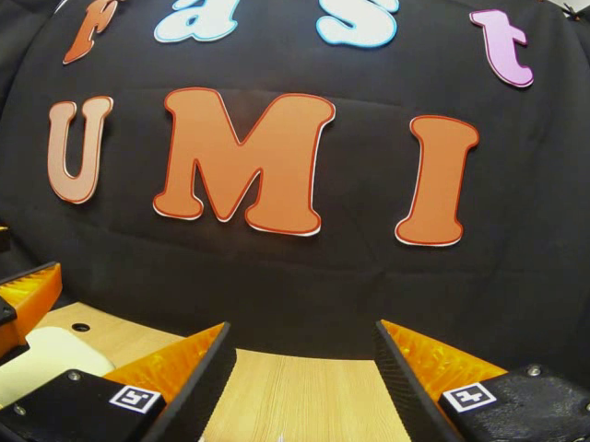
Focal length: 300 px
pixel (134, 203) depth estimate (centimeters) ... 59.2
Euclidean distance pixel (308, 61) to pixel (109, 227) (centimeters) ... 59.4
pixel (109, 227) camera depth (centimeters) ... 61.0
